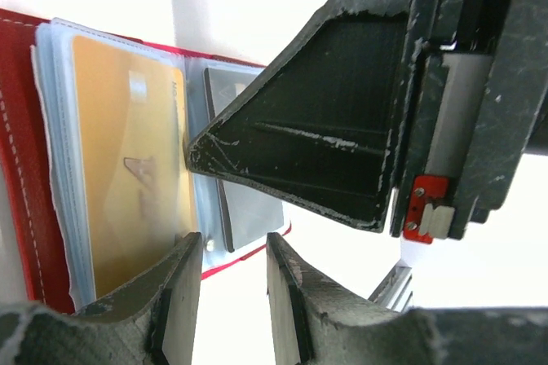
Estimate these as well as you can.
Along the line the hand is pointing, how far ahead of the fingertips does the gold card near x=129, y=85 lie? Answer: It's 2.5 centimeters.
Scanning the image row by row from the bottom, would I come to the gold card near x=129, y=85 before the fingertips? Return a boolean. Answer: False.
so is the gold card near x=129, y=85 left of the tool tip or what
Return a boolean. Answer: True
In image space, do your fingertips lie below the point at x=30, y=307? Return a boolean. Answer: False.
